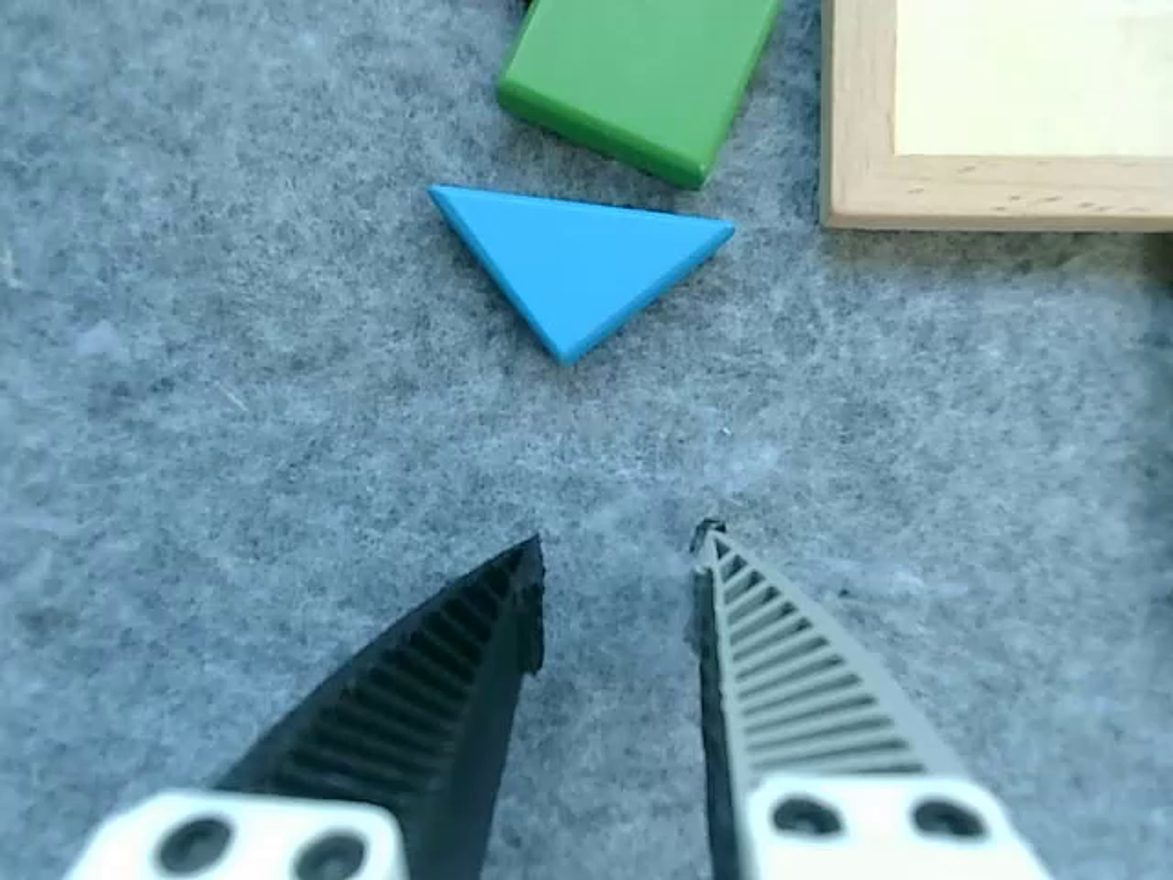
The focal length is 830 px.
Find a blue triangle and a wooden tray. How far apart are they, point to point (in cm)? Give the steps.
Blue triangle: pixel (583, 266), depth ≈ 12.2 cm
Wooden tray: pixel (953, 193), depth ≈ 12.2 cm
Offset in the image plane ≈ 5.5 cm
Depth offset = 12.2 - 12.2 = 0.0 cm
Straight-line distance = √(offset in the image plane² + depth offset²) = √(5.5² + 0.0²) = 5.5 cm
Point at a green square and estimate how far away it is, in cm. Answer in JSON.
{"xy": [642, 76], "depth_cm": 12.2}
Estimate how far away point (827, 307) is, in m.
0.129
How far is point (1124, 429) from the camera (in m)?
0.128
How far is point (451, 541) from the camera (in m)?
0.127
